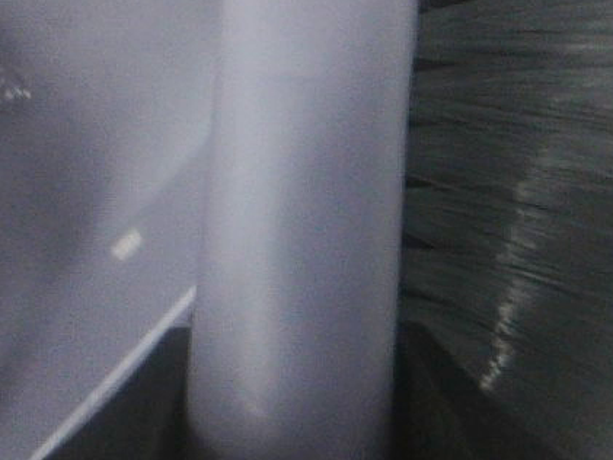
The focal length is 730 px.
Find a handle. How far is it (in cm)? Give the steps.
Position in the image: (297, 230)
Edges: (207, 209), (401, 221)
Size in the image = √((401 − 207)² + (221 − 209)²) = 194 px
Actual size ≈ 2.7 cm
Distance from the camera = focal length × actual size / size in the image = 730 × 2.7 / 194 = 10.2 cm
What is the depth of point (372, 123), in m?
0.098
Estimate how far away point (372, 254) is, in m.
0.096
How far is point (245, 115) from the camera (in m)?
0.098
